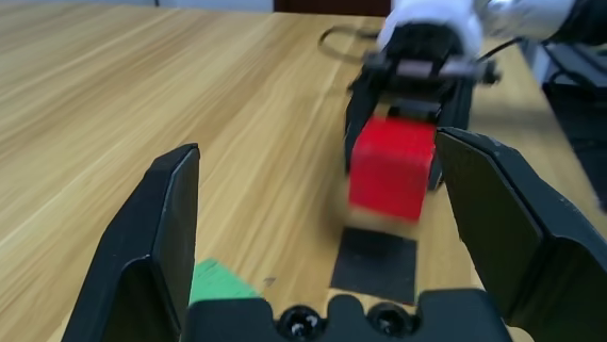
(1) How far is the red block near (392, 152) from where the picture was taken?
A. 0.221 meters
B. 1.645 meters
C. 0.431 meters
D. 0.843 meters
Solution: A
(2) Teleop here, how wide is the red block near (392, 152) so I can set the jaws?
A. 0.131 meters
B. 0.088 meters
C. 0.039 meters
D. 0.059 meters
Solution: C
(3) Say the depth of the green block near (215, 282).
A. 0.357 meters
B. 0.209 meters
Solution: B
